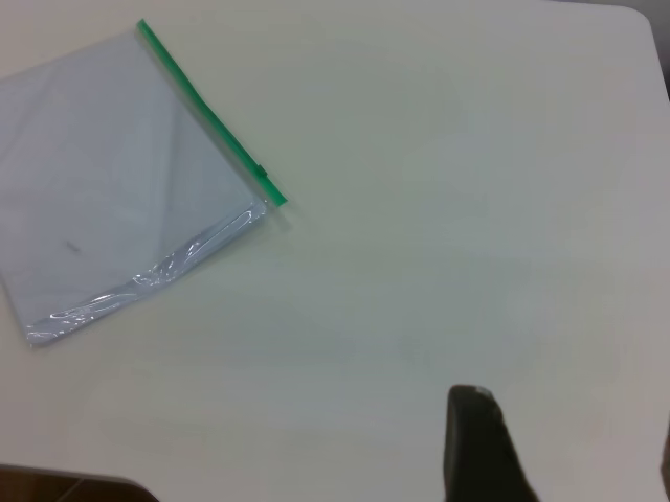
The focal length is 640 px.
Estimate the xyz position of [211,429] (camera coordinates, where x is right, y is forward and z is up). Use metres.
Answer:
(-0.087, 0.475, -0.129)

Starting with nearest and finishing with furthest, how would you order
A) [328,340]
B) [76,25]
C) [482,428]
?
[482,428] → [328,340] → [76,25]

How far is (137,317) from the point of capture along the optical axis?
1.713ft

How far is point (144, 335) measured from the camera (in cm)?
51.4

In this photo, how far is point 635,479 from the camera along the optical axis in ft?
1.49

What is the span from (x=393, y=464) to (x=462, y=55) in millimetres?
431

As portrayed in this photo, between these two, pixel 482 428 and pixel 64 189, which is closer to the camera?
pixel 482 428

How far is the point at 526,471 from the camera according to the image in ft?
1.50

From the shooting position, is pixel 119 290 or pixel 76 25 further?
pixel 76 25

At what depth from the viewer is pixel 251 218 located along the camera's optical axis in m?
0.57

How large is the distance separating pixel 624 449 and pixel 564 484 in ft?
0.17

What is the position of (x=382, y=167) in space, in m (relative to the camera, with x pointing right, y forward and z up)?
(0.050, 0.598, 0.083)

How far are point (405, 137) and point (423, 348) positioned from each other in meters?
0.22

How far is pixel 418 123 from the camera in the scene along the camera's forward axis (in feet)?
2.05

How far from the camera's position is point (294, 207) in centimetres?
57.5

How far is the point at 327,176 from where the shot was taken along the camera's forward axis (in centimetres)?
59.3

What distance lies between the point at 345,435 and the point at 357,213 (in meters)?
0.20

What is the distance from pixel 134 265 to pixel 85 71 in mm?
249

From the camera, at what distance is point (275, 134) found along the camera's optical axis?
24.45 inches

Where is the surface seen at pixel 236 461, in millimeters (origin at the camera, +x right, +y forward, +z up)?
(-67, 463, -149)

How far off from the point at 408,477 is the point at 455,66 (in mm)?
421

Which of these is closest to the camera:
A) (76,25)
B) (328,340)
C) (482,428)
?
(482,428)

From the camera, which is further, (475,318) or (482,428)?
(475,318)
